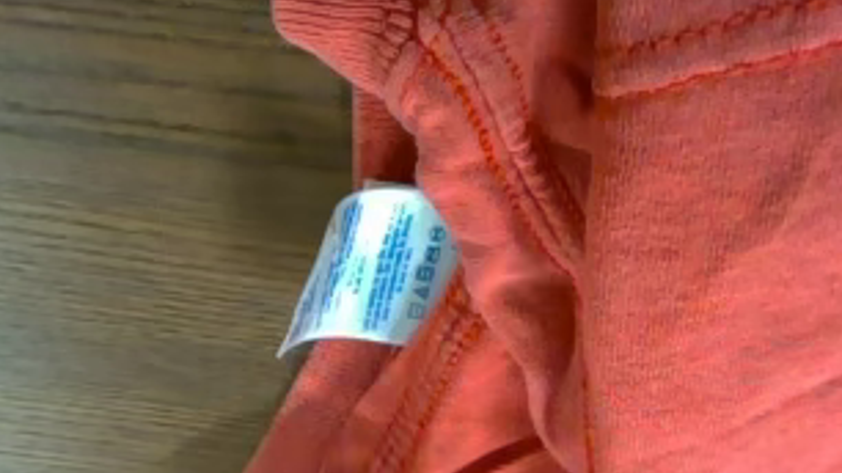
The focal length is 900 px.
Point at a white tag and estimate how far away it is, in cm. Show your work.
Position in the image: (389, 254)
Opposite edges: (318, 259), (433, 304)
Size in pixels = sqrt((433 - 318)^2 + (304 - 259)^2) = 123 px
Actual size ≈ 2.2 cm
Distance = focal length * actual size / size in pixels = 900 * 2.2 / 123 = 16.1 cm
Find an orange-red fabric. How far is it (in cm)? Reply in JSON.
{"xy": [780, 75], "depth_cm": 10.5}
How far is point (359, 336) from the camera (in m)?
0.165
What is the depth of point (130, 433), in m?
0.192
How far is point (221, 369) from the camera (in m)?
0.181
